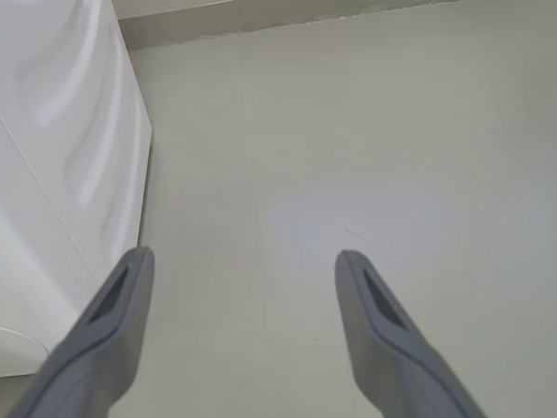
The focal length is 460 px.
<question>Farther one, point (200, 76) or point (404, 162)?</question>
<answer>point (200, 76)</answer>
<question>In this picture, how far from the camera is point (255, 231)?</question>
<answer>0.560 m</answer>
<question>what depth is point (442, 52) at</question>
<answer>0.793 m</answer>
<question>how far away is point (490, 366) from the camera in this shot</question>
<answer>0.432 m</answer>
